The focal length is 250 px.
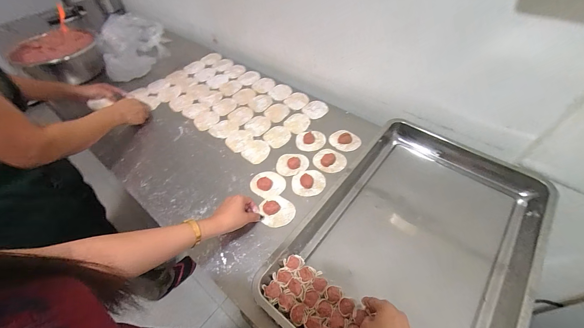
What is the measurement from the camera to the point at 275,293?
45.6 centimetres

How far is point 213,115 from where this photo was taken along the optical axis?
817mm

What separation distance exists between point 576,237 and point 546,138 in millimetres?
275

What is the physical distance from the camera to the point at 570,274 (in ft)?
2.117

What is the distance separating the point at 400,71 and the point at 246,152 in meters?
0.468

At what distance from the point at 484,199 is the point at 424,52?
0.429m

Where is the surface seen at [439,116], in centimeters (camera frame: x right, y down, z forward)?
(39.3, -12.8, 67.9)

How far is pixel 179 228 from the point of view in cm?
42.9

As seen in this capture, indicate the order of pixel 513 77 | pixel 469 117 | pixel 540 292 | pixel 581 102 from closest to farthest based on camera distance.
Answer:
pixel 581 102 < pixel 513 77 < pixel 469 117 < pixel 540 292

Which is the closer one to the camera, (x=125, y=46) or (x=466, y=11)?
(x=466, y=11)

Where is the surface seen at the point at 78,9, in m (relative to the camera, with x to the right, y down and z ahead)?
(-1.216, -0.881, 1.446)

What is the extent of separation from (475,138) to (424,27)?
304 mm

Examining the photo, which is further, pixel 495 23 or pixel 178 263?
pixel 178 263

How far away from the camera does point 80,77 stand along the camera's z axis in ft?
3.179

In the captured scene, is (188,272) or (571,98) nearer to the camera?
(571,98)

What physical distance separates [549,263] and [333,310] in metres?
0.645

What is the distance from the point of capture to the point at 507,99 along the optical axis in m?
0.561

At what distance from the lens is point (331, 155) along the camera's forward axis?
66.4 centimetres

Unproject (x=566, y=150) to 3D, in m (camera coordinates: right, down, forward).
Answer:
(0.566, -0.027, 0.525)

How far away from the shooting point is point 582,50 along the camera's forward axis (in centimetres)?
43.8

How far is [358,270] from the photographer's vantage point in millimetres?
874

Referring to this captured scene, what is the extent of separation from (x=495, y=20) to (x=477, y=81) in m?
0.131

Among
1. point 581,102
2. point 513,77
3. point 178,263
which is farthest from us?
point 178,263
